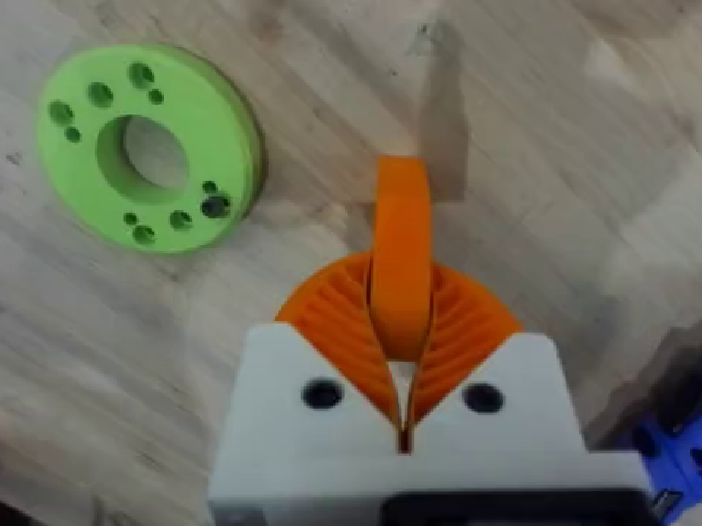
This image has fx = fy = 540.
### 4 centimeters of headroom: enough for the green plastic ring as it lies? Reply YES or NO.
YES

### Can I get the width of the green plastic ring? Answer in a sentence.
Edge to edge, the green plastic ring spans 8.8 centimeters.

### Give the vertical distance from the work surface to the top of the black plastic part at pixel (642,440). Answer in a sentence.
The top of the black plastic part at pixel (642,440) is 3.1 centimeters above the work surface.

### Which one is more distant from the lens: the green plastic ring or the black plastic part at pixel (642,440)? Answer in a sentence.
Comparing the black plastic part at pixel (642,440) and the green plastic ring, the more distant object is the black plastic part.

